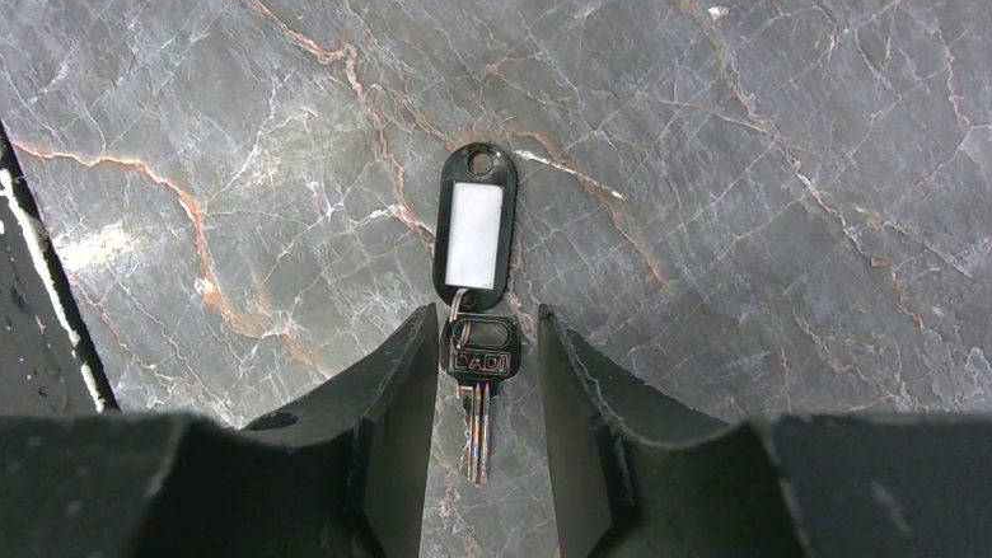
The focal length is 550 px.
tool tip to the black oblong tag at pixel <478, 164>, distance please
(in inches) Answer in JSON.
Answer:
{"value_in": 1.7}
